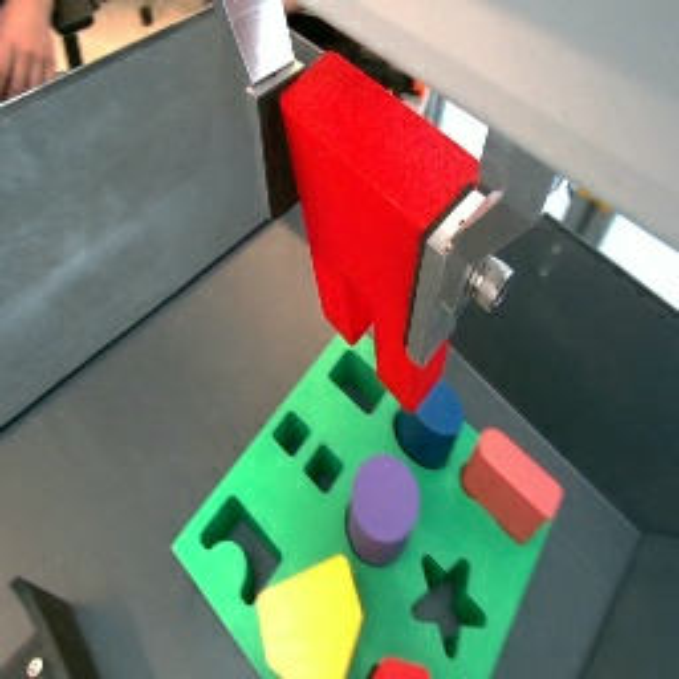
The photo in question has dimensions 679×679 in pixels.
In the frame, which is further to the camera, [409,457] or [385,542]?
[409,457]

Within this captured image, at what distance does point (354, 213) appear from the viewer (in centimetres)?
13.9

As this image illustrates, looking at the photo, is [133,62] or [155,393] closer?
[155,393]

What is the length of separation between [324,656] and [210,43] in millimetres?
536

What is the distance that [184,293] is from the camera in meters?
0.512

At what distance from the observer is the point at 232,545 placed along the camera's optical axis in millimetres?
333

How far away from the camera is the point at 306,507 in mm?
347

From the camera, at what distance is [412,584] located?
32.1 centimetres

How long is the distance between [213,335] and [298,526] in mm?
217

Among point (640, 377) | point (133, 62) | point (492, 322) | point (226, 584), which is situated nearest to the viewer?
point (226, 584)

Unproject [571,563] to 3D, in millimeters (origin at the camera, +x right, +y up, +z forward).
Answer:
(220, -155, 377)

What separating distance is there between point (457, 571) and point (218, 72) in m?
0.516

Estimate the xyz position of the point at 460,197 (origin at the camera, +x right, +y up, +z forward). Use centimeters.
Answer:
(3.6, 3.0, 11.6)

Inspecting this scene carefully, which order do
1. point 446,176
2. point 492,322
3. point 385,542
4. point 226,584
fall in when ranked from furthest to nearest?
1. point 492,322
2. point 226,584
3. point 385,542
4. point 446,176

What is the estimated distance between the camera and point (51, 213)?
448 millimetres

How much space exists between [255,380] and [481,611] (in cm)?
27.4

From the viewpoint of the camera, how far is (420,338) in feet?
0.458

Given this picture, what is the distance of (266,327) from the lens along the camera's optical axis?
0.490 meters

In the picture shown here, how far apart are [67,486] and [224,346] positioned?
7.31 inches

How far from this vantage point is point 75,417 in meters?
0.436

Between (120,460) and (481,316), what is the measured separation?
0.387 metres

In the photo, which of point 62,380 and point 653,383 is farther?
point 62,380

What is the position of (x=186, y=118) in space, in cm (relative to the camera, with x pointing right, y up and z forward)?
(-18.2, 20.9, 51.8)
